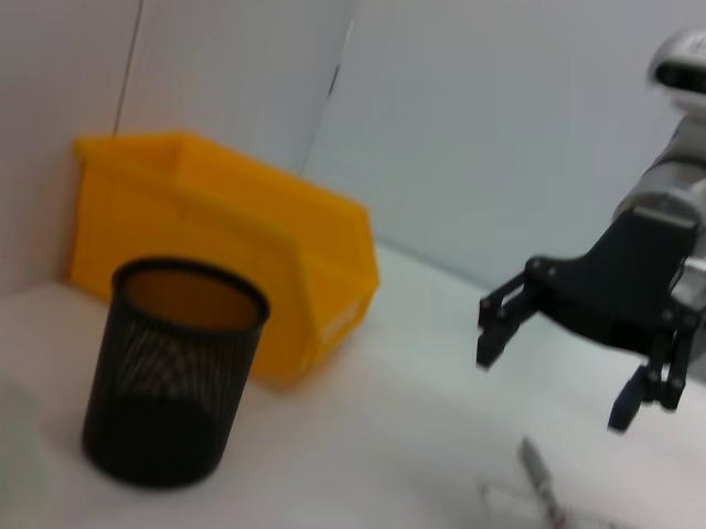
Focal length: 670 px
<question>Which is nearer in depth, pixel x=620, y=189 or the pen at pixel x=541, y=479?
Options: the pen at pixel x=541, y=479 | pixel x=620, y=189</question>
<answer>the pen at pixel x=541, y=479</answer>
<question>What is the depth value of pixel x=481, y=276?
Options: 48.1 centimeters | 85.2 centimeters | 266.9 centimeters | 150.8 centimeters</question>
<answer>85.2 centimeters</answer>
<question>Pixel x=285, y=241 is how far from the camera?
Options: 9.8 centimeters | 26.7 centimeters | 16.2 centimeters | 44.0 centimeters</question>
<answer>44.0 centimeters</answer>
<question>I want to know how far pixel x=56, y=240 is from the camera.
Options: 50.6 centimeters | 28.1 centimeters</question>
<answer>50.6 centimeters</answer>
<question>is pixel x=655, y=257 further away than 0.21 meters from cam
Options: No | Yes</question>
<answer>Yes</answer>
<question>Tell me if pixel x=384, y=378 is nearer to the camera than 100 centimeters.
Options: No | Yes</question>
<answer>Yes</answer>
